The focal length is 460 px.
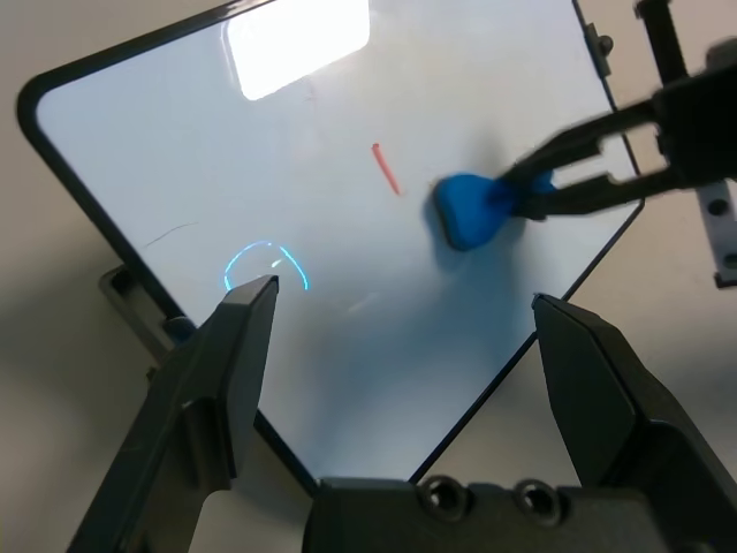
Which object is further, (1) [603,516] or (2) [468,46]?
(2) [468,46]

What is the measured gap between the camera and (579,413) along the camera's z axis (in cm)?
9.7

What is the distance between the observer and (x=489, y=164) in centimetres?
25.1

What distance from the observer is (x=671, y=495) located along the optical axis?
7.6 centimetres

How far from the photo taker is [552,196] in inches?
9.04

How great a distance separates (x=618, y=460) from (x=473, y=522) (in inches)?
1.67

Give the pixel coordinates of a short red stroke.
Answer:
[387, 169]

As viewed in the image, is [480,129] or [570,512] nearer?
[570,512]

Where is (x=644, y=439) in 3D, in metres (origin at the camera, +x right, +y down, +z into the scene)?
(0.048, 0.028, 0.079)

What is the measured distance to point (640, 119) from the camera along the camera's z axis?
0.621 feet

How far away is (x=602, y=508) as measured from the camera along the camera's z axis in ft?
0.20

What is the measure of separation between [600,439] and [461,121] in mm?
186

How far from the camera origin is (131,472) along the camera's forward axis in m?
0.06

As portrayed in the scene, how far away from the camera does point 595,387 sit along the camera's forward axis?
9.2cm

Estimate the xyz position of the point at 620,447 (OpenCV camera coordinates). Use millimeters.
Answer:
(46, 31, 82)

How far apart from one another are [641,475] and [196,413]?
81mm

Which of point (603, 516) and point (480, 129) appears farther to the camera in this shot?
point (480, 129)

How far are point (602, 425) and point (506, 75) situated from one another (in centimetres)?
22.3
